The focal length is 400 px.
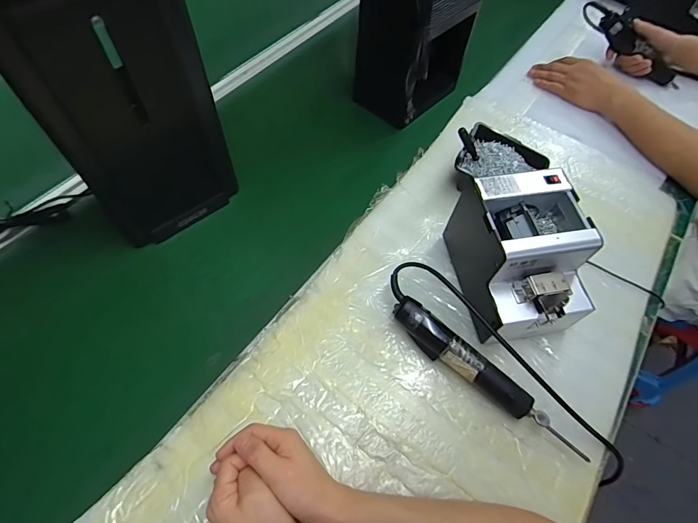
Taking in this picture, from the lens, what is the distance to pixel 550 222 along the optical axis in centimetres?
53.9

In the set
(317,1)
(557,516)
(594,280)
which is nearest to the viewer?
(557,516)

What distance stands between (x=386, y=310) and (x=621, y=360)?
0.33 meters

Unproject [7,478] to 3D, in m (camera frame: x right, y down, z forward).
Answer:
(-0.473, 0.301, 0.551)

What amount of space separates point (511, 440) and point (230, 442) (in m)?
0.33

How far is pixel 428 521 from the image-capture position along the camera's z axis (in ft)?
1.27

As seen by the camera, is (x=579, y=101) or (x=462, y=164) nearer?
(x=462, y=164)

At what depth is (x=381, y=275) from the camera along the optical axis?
1.923 feet

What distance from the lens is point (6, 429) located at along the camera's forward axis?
1.879ft

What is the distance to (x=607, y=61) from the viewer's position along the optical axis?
35.41 inches

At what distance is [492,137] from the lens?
0.68 m

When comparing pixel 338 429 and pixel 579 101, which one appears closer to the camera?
pixel 338 429

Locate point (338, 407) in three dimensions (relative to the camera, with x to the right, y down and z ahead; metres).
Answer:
(-0.014, 0.181, 0.493)

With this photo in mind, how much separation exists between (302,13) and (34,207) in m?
0.79

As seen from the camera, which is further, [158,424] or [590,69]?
[590,69]

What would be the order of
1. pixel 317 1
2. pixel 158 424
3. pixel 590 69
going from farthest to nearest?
pixel 317 1, pixel 590 69, pixel 158 424

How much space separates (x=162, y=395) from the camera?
2.231ft

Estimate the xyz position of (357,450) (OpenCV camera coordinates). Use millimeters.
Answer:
(11, 224, 472)

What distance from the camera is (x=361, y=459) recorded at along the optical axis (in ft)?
1.53

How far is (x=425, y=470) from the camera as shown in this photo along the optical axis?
1.519ft

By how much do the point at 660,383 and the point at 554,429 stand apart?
0.92m

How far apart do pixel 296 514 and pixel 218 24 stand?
1.17 meters

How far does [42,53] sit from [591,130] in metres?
0.85
